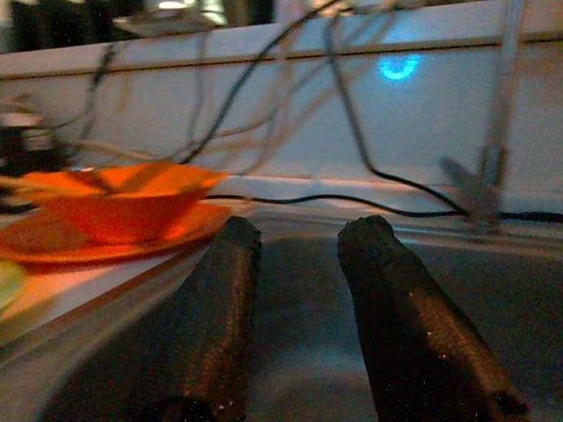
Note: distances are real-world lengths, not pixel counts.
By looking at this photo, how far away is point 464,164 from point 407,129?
0.248 ft

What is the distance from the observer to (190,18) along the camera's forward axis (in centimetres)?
44.6

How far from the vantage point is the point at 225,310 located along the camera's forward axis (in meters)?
0.065

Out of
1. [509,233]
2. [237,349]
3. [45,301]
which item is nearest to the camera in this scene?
[237,349]

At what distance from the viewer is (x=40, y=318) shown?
0.215m

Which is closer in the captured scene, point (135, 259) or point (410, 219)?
point (135, 259)

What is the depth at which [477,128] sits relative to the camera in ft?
1.261

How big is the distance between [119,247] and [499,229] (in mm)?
384

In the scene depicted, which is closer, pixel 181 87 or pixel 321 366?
pixel 321 366

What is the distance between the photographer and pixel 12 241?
1.052 ft

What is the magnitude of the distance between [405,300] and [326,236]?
12.92 inches

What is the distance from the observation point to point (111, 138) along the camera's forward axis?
59.3cm

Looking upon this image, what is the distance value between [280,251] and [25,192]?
23.7 centimetres

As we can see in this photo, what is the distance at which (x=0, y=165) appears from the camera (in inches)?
21.55

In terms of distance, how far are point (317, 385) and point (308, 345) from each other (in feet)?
0.136

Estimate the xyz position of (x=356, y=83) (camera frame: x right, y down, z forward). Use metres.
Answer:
(0.092, -0.146, 0.423)

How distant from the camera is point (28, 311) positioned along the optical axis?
0.222 metres

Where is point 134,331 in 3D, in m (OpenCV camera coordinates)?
(-0.094, 0.081, 0.226)

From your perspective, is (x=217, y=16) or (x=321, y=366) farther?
(x=217, y=16)

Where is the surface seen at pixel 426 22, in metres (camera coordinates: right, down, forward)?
(0.155, -0.193, 0.372)

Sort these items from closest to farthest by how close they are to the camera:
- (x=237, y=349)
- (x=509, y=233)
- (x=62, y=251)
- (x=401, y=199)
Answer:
(x=237, y=349)
(x=62, y=251)
(x=509, y=233)
(x=401, y=199)

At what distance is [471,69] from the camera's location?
374mm

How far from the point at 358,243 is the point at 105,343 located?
178 millimetres
